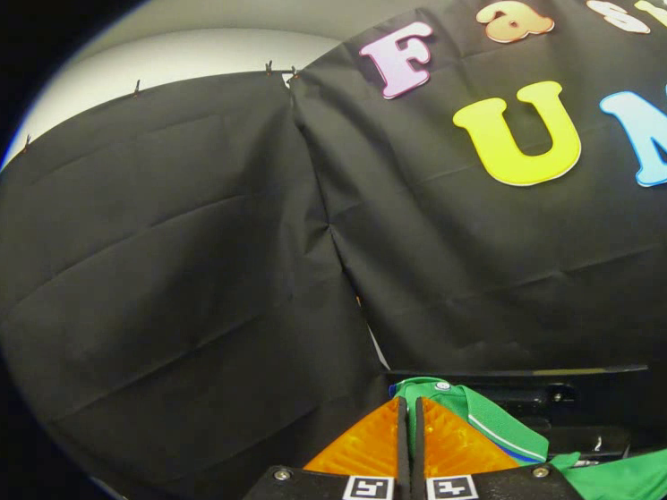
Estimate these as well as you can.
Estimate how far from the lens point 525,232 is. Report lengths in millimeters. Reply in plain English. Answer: Maybe 653 millimeters.
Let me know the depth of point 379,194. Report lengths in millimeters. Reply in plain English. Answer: Depth: 864 millimeters.
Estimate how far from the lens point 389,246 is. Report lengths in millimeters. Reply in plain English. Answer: It's roughly 859 millimeters from the lens.
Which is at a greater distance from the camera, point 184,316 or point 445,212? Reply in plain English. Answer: Point 445,212, it's more distant.
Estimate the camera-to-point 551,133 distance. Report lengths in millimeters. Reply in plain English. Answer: Close to 560 millimeters.
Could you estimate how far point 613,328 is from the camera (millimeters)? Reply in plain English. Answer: Roughly 493 millimeters from the viewpoint.
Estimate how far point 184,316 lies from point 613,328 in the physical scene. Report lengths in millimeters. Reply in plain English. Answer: My estimate is 1152 millimeters.
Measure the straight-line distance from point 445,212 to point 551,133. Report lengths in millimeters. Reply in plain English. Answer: Close to 407 millimeters.
